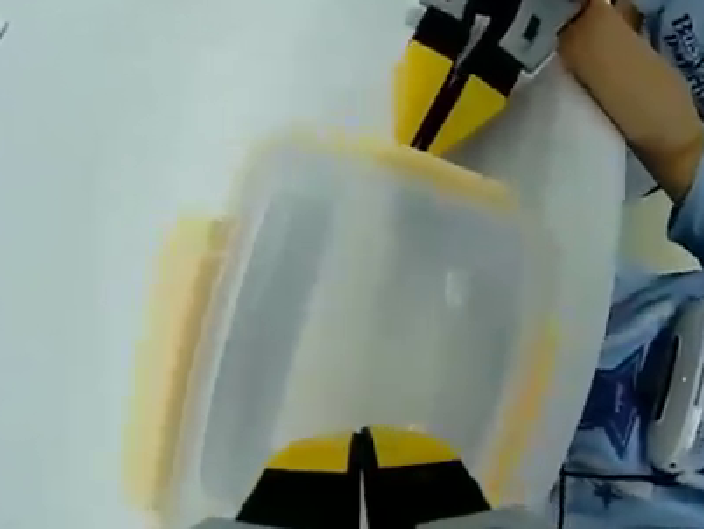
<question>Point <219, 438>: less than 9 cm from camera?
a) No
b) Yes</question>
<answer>a) No</answer>
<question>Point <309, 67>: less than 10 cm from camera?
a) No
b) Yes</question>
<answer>a) No</answer>
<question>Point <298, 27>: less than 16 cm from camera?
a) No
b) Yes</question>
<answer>a) No</answer>
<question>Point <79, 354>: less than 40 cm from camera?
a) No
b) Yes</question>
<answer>b) Yes</answer>
